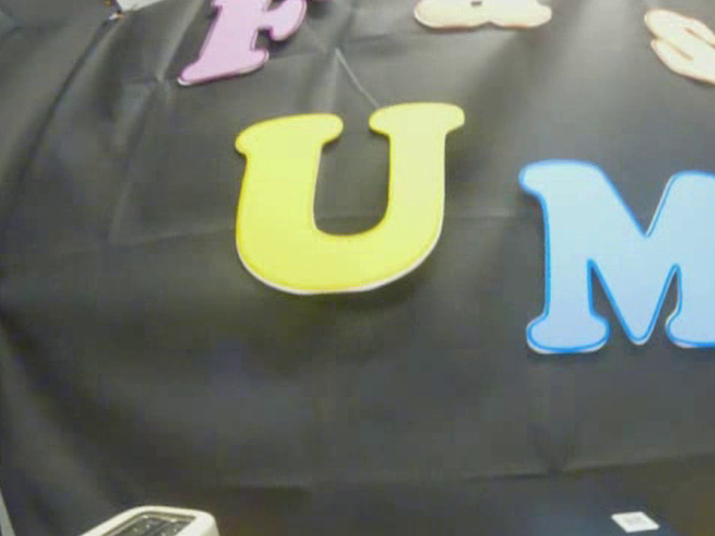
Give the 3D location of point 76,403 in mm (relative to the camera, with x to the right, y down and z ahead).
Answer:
(-504, 221, 700)

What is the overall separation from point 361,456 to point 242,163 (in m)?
0.56

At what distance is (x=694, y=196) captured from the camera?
2.088ft

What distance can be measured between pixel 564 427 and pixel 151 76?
1138 millimetres

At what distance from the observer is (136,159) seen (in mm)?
837

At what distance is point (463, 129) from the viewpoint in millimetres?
744

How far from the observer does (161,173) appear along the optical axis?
0.81 metres

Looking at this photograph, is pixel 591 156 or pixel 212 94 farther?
pixel 212 94

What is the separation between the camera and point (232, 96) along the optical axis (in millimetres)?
860

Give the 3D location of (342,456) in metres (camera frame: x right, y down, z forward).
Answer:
(-0.031, 0.297, 0.629)

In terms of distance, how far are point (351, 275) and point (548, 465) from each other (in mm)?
414

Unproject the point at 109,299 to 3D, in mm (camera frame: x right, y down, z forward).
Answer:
(-419, 33, 728)

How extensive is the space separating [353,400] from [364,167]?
40.2 cm

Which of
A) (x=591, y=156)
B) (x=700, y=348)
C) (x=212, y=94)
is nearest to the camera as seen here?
(x=700, y=348)

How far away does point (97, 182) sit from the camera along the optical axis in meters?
0.82

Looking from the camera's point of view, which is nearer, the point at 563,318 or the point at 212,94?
the point at 563,318

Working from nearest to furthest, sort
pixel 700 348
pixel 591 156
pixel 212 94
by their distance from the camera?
pixel 700 348 < pixel 591 156 < pixel 212 94

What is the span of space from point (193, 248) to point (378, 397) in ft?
1.28

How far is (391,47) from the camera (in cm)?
85.4

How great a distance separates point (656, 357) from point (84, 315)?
91.9cm

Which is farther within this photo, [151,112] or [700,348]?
[151,112]

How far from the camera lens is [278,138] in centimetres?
78.8

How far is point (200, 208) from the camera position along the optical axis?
2.489 ft
